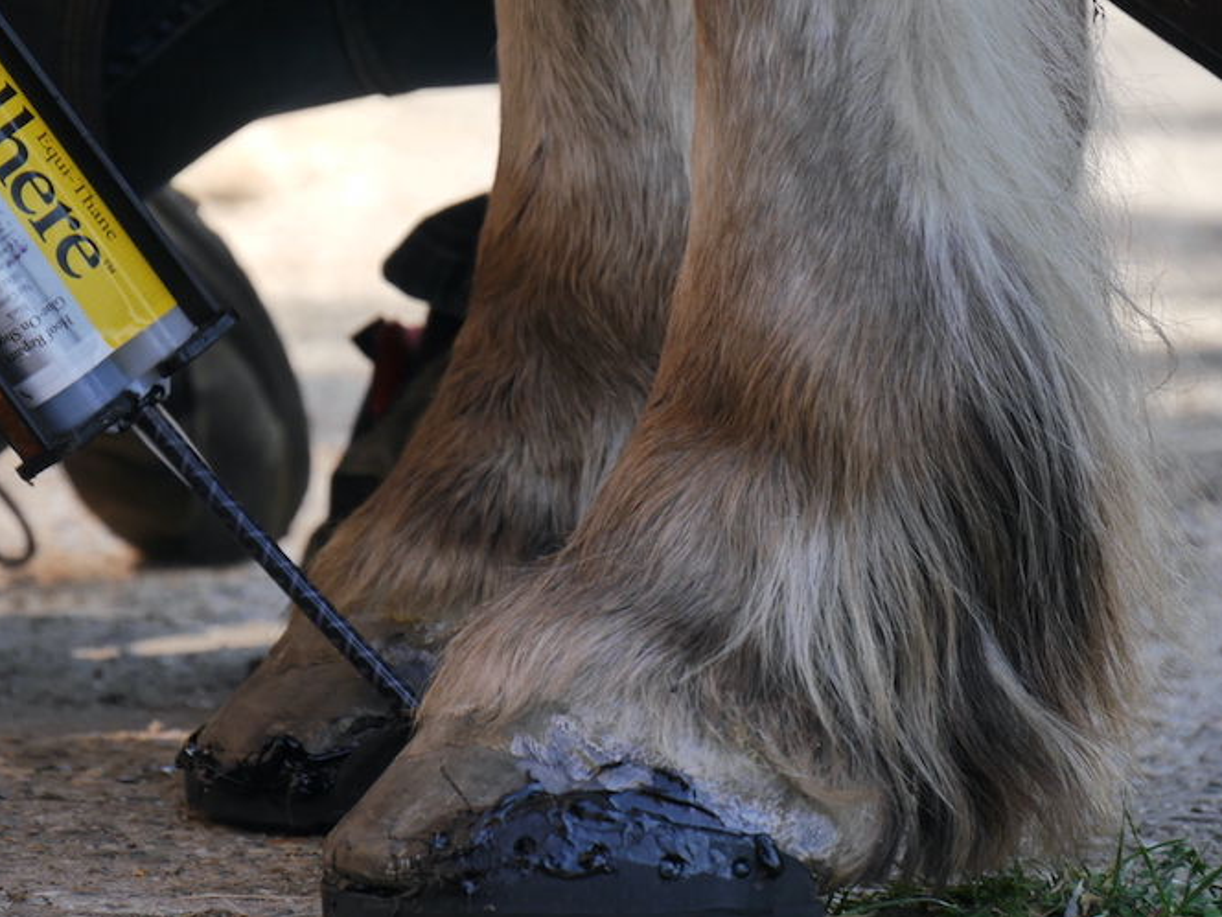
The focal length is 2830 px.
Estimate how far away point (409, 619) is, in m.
1.065
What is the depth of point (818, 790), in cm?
90.1
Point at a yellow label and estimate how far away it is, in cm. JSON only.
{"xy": [11, 144], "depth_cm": 98.4}
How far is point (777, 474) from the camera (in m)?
0.917
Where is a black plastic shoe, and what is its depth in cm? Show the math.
Location: (591, 886)
Edges: (322, 886), (816, 882)
Apparent span = √((816 - 322)² + (886 - 882)²) = 494 px
Physical span ≈ 15.4 cm
Distance from the camera = focal length × physical span / apparent span = 2830 × 15.4 / 494 = 88.2 cm
